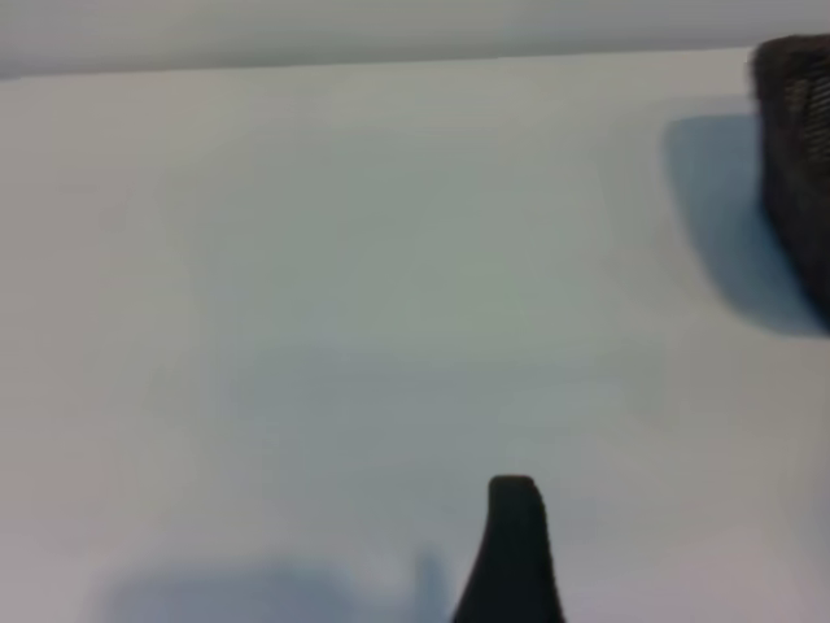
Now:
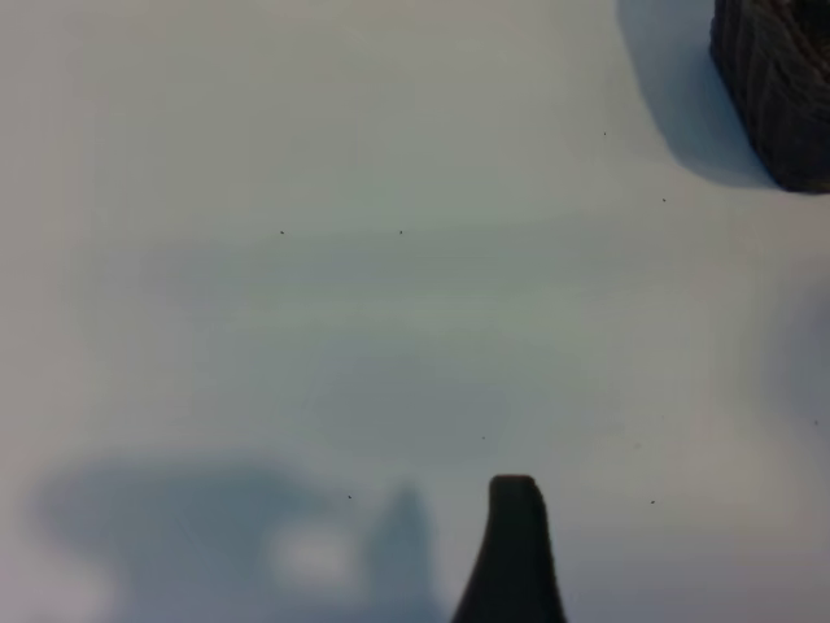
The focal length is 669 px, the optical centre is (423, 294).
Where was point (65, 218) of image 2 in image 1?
[97, 347]
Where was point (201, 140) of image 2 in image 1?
[230, 274]
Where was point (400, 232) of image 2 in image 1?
[412, 368]
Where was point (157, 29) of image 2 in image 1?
[197, 169]
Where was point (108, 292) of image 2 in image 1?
[130, 421]
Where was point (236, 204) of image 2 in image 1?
[258, 336]
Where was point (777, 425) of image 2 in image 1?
[791, 582]
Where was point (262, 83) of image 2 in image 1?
[290, 220]
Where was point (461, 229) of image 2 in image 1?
[471, 365]
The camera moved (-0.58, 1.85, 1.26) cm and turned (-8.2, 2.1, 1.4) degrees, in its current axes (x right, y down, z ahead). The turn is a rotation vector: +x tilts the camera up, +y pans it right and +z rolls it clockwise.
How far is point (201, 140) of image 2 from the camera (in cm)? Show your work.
In image 1: (230, 274)
Lens distortion: small
Corrected for the turn = (230, 274) rotated by (8.2, -2.1, -1.4) degrees = (198, 181)
Disparity in y = 181 - 140 = 41 px
Pixels from centre = 181 - 294 = -113 px
Depth = (focal length * move down - pixels from centre * move ahead) / disparity = (669 * 1.85 - (-113) * 1.26) / 41 = (1237.65 - (-142.38)) / 41 = 1380.03 / 41 = 33.7 cm
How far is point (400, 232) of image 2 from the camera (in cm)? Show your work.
In image 1: (412, 368)
Lens distortion: small
Corrected for the turn = (412, 368) rotated by (8.2, -2.1, -1.4) degrees = (388, 273)
Disparity in y = 273 - 232 = 41 px
Pixels from centre = 273 - 294 = -21 px
Depth = (focal length * move down - pixels from centre * move ahead) / disparity = (669 * 1.85 - (-21) * 1.26) / 41 = (1237.65 - (-26.46)) / 41 = 1264.11 / 41 = 30.8 cm
